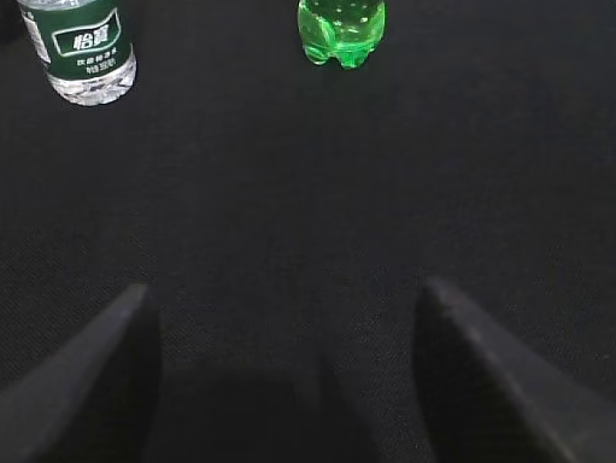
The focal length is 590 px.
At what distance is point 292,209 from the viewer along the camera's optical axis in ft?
1.05

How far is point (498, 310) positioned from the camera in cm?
28.9

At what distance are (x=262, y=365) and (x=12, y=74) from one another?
253 mm

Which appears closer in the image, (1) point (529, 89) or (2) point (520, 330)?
(2) point (520, 330)

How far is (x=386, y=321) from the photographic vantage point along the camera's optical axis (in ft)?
0.93

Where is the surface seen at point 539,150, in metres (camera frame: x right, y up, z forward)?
(0.135, 0.048, 0.349)

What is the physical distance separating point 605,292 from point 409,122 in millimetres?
142

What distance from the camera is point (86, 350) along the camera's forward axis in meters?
0.09

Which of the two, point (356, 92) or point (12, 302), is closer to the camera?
point (12, 302)

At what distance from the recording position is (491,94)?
372 millimetres

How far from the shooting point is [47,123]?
0.35 m

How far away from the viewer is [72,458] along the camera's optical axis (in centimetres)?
7.5

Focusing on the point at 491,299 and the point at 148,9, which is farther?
the point at 148,9

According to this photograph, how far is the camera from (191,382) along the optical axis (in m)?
0.27

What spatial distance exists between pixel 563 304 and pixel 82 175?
0.26 metres

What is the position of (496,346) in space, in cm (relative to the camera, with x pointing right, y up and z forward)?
(2.9, -1.8, 9.3)

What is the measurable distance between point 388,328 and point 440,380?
17.7cm

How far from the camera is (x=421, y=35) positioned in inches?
15.82

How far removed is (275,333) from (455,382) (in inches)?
7.29

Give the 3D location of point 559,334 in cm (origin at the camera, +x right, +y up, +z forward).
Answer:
(11.7, -4.8, 28.2)

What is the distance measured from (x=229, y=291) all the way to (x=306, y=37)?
0.580ft
